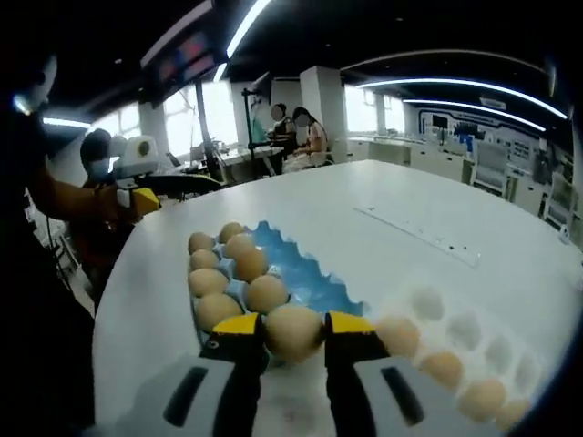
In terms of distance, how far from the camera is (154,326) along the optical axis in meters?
0.164

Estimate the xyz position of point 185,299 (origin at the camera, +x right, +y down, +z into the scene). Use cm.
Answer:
(-14.3, 9.9, 20.9)

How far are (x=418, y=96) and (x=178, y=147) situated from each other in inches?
293.41

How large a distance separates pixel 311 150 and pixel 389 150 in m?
1.521

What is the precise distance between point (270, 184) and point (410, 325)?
618 millimetres

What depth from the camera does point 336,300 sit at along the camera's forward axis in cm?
17.3

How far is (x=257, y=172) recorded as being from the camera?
6.998 feet

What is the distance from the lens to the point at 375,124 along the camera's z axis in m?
5.210

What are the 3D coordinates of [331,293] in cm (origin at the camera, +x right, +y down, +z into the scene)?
(3.7, 6.8, 17.9)

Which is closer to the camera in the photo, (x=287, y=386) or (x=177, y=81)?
(x=287, y=386)

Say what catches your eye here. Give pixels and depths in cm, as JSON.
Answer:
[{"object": "egg", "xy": [293, 330], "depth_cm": 9.0}]

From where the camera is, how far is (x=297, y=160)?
2.096 meters

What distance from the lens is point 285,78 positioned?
3.832 metres

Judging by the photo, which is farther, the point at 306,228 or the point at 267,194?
the point at 267,194

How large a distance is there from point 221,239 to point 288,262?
0.368 feet

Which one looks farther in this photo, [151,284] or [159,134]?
[159,134]

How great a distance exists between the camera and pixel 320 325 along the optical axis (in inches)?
3.96

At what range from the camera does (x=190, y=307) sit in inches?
7.80
